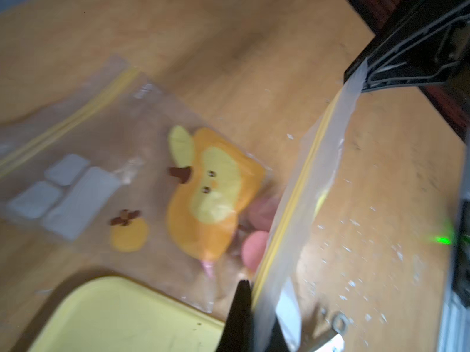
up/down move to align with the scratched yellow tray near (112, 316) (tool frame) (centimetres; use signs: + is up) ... -9.6
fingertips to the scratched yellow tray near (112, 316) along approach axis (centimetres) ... 4.4
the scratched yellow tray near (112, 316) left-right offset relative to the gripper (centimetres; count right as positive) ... -12.2
